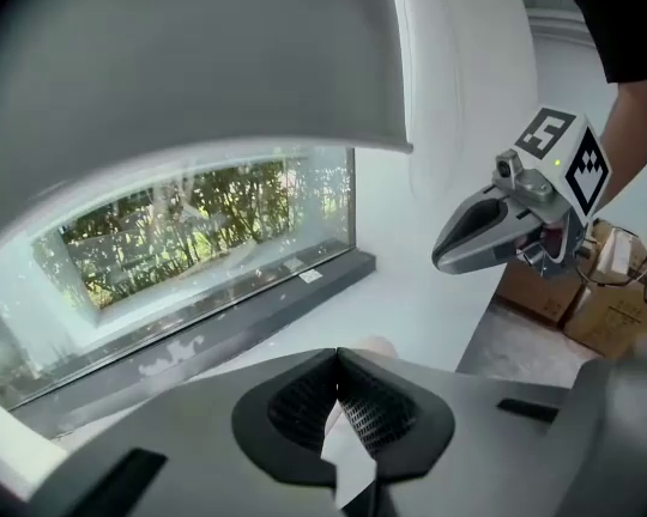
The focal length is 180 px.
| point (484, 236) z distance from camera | 12.5 cm |
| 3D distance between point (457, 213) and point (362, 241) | 32.7 cm |
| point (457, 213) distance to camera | 17.1 cm |
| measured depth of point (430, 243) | 34.4 cm |
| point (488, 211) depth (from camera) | 13.9 cm |
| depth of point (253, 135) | 12.9 cm |
